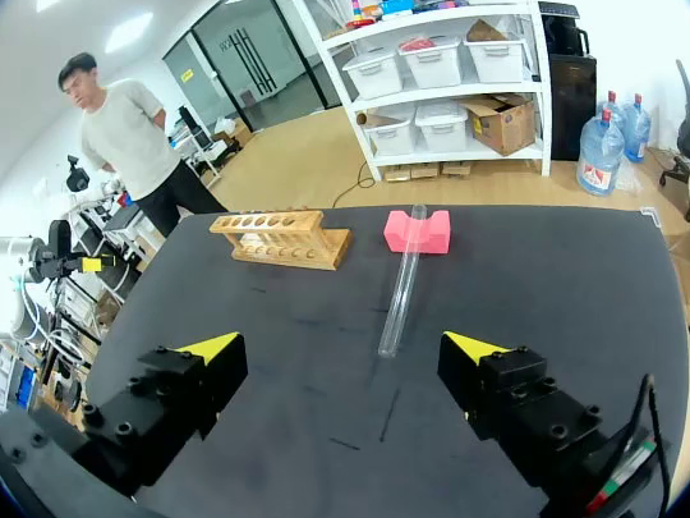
Which is closer to where the photo was taken from, the spot at <498, 366> or the spot at <447, 220>?
The spot at <498, 366>, it seems.

Is the distance from the camera to the spot at <332, 324> smaller than the distance from the camera to the spot at <307, 127>?
Yep.

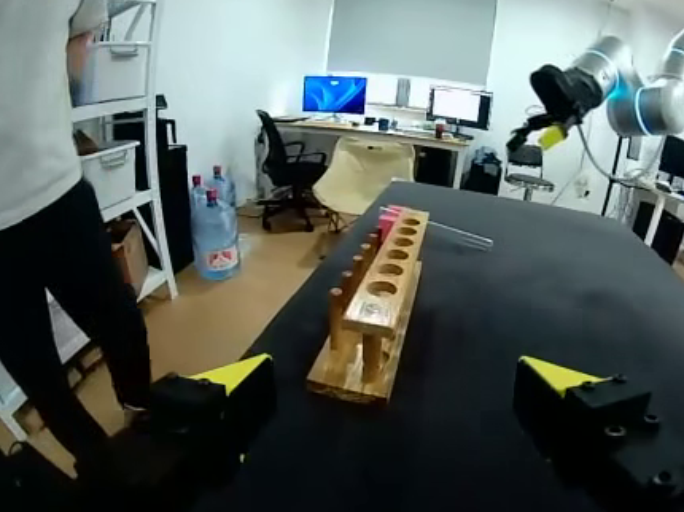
Which is closer to where the photo was taken from, the spot at <369, 452> or the spot at <624, 27>?
The spot at <369, 452>, it seems.

Is the distance from the camera to the spot at <525, 58> smaller than the distance from the camera to the spot at <156, 221>?
Nope.

